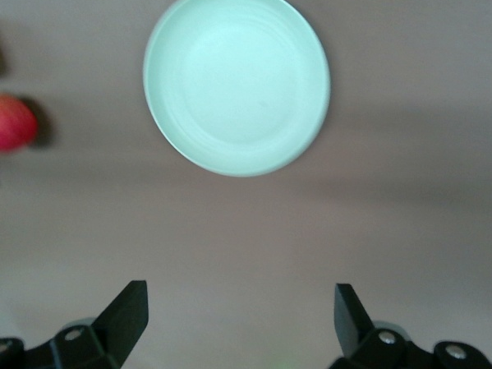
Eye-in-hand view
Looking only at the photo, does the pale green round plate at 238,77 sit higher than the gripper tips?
yes
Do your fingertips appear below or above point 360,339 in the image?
above
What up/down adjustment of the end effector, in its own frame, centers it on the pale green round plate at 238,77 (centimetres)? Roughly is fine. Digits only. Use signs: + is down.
-15
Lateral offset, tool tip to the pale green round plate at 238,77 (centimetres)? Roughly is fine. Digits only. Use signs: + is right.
-2
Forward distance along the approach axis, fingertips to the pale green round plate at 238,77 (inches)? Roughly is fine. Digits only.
10
